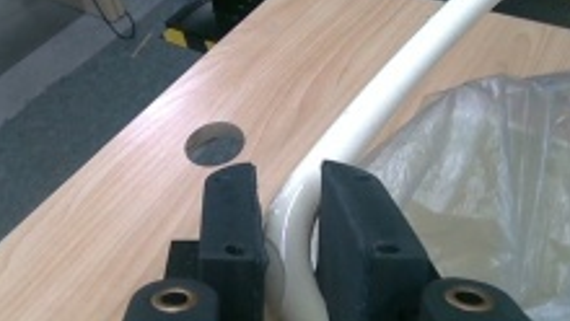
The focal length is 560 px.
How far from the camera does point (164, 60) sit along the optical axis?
4.965 ft

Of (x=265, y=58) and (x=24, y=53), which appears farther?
(x=24, y=53)

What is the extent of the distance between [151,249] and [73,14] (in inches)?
61.00

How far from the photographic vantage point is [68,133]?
1.362m

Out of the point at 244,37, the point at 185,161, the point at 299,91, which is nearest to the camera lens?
the point at 185,161

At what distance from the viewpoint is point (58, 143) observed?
1344mm

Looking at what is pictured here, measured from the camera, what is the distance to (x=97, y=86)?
1.475 metres

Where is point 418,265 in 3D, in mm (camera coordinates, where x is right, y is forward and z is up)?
(17, 76, -14)

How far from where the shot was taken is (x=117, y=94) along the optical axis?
1441mm

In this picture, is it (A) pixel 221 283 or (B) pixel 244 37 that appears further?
(B) pixel 244 37

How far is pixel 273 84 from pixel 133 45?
119.5cm

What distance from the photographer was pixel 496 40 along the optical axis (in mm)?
497

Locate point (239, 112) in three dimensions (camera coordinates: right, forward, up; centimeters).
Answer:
(-4.0, 47.7, 4.0)

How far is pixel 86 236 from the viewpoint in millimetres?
406

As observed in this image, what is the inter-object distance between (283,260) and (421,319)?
0.029 metres

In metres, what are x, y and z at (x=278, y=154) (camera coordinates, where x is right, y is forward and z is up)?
(-0.006, 0.440, 0.005)

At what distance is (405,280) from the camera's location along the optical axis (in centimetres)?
7.6

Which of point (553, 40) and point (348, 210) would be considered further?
point (553, 40)

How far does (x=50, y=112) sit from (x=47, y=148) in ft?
0.445

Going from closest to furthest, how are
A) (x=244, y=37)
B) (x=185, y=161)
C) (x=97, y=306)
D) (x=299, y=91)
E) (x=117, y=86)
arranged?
1. (x=97, y=306)
2. (x=185, y=161)
3. (x=299, y=91)
4. (x=244, y=37)
5. (x=117, y=86)

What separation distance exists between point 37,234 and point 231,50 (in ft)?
0.803

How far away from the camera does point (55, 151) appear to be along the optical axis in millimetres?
1326

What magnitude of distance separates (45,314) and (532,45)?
0.434 m
